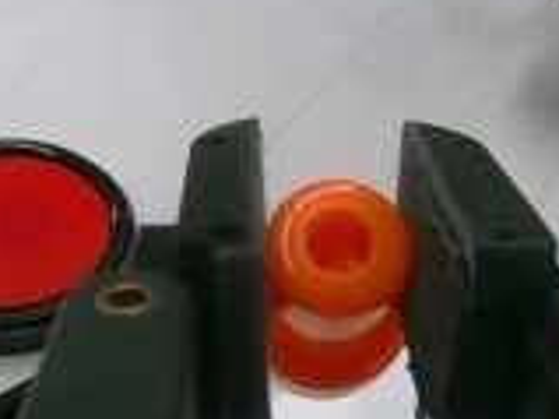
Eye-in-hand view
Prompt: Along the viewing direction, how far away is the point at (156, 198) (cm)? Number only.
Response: 24.2

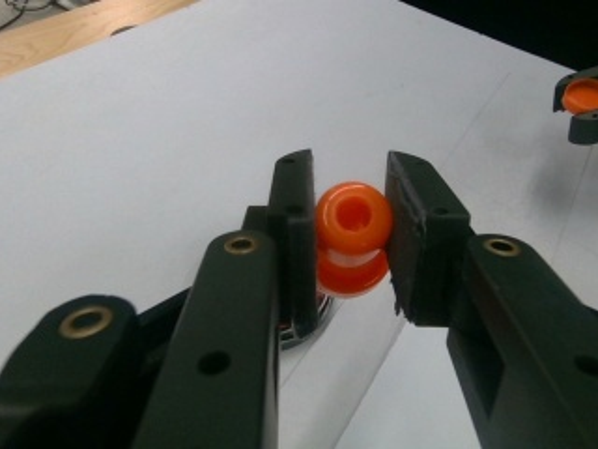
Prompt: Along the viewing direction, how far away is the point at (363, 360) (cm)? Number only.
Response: 19.7

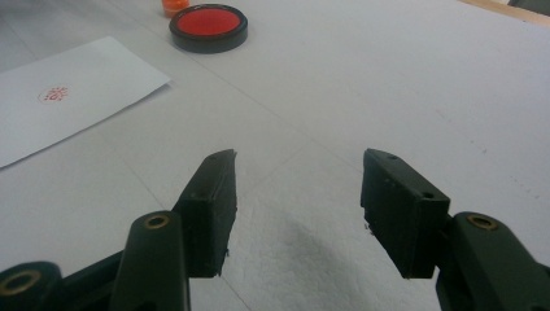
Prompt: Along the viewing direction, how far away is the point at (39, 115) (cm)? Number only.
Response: 18.3

